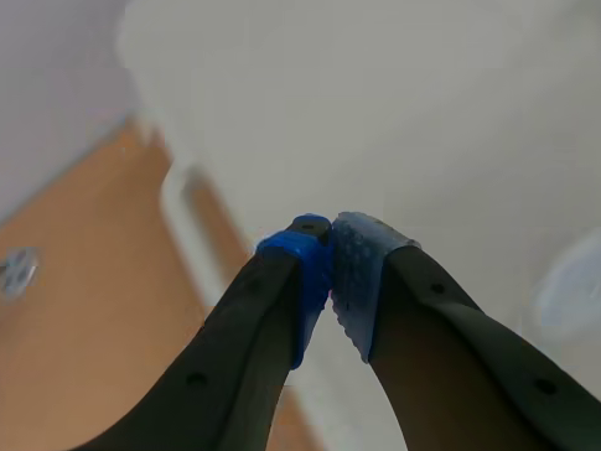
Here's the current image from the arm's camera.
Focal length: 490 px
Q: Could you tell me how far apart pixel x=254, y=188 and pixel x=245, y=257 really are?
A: 4.7 cm.
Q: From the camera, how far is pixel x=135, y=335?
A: 57.1 cm.
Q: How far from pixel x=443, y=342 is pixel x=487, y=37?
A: 28.7 cm.
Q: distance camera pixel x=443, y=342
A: 8.0 cm.
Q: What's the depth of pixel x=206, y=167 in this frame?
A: 34.7 cm.
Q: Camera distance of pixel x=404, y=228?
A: 28.3 cm.
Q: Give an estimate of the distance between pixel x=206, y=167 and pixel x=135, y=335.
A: 30.8 cm.
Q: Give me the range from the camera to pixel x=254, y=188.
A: 32.7 cm.
